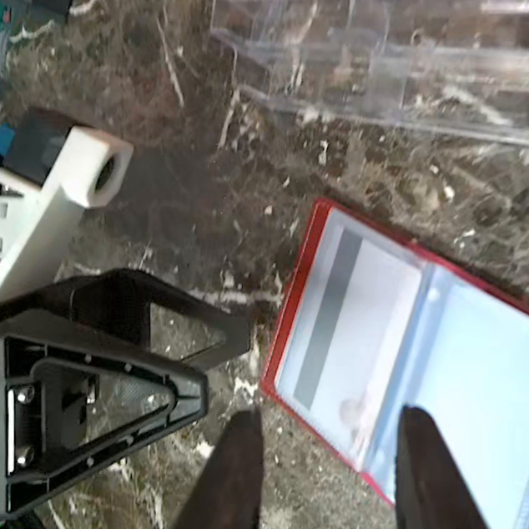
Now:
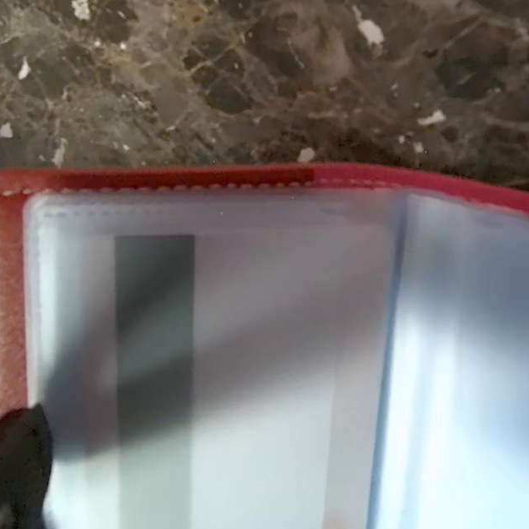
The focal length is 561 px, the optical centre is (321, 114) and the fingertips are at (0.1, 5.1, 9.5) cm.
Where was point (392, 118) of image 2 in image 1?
[453, 230]
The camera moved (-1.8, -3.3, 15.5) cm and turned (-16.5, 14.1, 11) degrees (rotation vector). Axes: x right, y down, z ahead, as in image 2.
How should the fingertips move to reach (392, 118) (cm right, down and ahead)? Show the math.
Match in image 1: (453, 230)
Lens distortion: small
With the camera's turn undone = (453, 230) rotated by (16.5, -14.1, -11) degrees = (315, 53)
Parallax in x = 315 - 392 = -77 px
Pixels from centre = 315 - 321 = -6 px
Depth = (focal length * move right - pixels from centre * move ahead) / parallax = (561 * (-1.8) - (-6) * 15.5) / (-77) = (-1009.8 - (-93)) / (-77) = -916.8 / (-77) = 11.9 cm
Right of the camera = (x - centre x) * depth / focal length = (392 - 321) * 11.9 / 561 = 1.5 cm
Down from the camera = (y - centre y) * depth / focal length = (118 - 114) * 11.9 / 561 = 0.1 cm
Offset = (right, down, depth) - fingertips = (1.5, 0.1, 11.9) - (0.1, 5.1, 9.5) = (1.4, -5.0, 2.4) cm
Would the fingertips close on that exact spot? no
